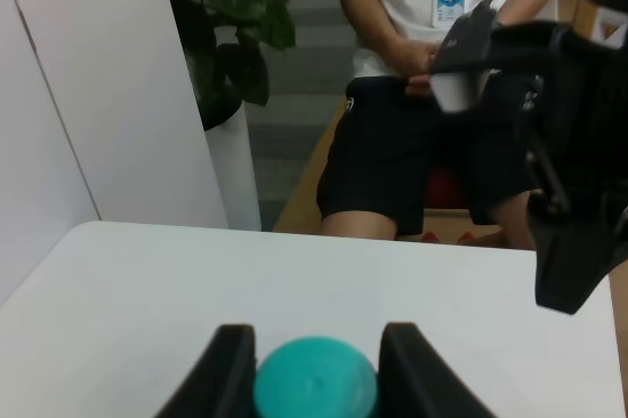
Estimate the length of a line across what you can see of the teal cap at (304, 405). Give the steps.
Physical size ≈ 1.9 cm
Endpoints: (255, 405), (377, 405)
Size in pixels = 377 - 255 = 122 px
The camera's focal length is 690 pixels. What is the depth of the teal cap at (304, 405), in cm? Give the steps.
Depth = focal length × physical size / size in pixels = 690 × 1.9 / 122 = 10.7 cm
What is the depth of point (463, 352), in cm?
58.0
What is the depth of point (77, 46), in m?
0.81
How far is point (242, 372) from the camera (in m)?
0.10
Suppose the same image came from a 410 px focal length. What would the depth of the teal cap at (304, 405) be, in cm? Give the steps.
Depth = focal length × physical size / size in pixels = 410 × 1.9 / 122 = 6.4 cm
